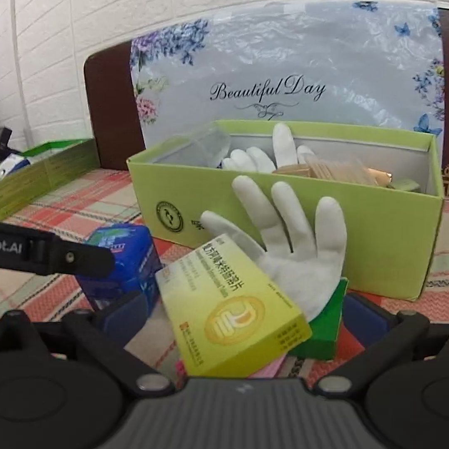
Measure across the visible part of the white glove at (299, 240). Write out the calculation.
Physical size ≈ 9.9 cm
Edge pixels: (233, 180), (340, 277)
Apparent size = √((340 - 233)² + (277 - 180)²) = 144 px
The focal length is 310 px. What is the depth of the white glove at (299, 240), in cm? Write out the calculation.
Depth = focal length × physical size / apparent size = 310 × 9.9 / 144 = 21.3 cm
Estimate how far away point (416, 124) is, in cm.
32.6
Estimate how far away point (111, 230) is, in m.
0.233
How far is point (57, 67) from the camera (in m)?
0.593
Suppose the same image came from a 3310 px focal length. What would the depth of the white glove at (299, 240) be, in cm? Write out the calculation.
Depth = focal length × physical size / apparent size = 3310 × 9.9 / 144 = 227.6 cm
